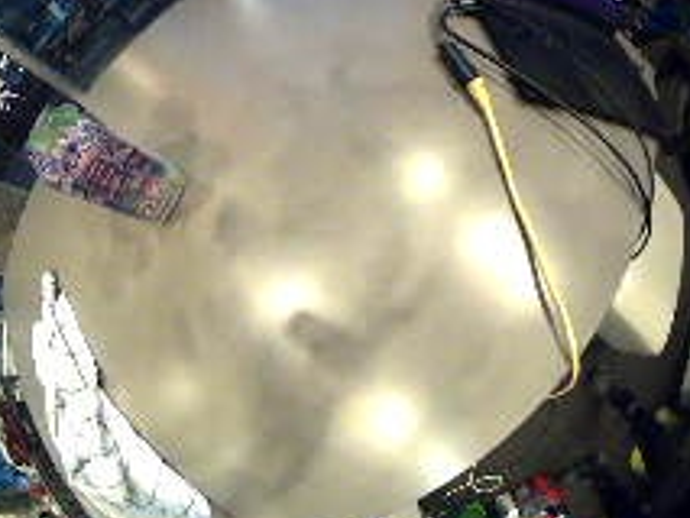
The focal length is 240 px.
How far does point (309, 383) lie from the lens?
0.600ft

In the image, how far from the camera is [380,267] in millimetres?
189

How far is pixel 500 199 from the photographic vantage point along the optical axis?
7.21 inches

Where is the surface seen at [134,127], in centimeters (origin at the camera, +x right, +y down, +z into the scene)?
(-31.2, -19.4, 25.1)

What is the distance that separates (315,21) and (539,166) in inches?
12.82

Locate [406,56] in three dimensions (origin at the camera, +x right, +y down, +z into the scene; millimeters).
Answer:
(73, -219, 213)

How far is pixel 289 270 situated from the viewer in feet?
0.646

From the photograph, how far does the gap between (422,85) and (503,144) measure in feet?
0.320

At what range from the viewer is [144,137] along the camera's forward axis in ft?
0.800

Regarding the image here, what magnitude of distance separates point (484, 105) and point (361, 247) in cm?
17.8

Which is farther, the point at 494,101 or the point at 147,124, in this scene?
the point at 147,124

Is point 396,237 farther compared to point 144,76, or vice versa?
point 144,76

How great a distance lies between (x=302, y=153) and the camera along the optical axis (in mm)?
210

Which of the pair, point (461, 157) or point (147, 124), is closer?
point (461, 157)

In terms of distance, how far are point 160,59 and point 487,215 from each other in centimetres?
55.2

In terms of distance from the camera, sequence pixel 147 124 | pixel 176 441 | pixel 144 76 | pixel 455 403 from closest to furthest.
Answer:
1. pixel 455 403
2. pixel 176 441
3. pixel 147 124
4. pixel 144 76

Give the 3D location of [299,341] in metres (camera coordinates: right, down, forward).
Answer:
(-0.035, 0.066, 0.188)

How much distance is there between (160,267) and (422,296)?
25.5cm

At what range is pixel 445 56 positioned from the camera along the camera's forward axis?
20.0 centimetres

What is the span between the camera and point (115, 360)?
0.208 meters

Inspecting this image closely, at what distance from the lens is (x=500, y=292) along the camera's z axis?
17.4cm

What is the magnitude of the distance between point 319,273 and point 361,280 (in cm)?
3.4

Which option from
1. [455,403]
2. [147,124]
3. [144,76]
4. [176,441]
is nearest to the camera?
[455,403]
